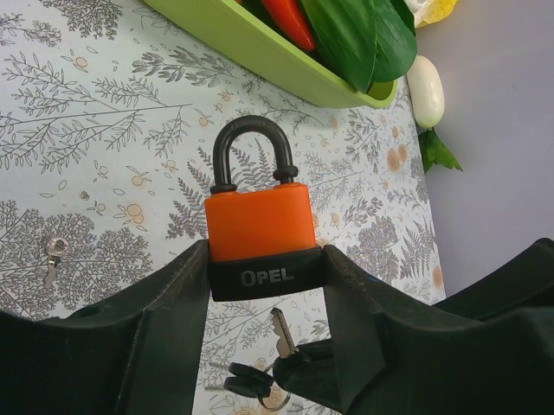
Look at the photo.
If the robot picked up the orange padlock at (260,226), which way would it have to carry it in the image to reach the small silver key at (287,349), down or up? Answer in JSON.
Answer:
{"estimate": "down"}
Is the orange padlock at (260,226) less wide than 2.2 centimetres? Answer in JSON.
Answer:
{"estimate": false}
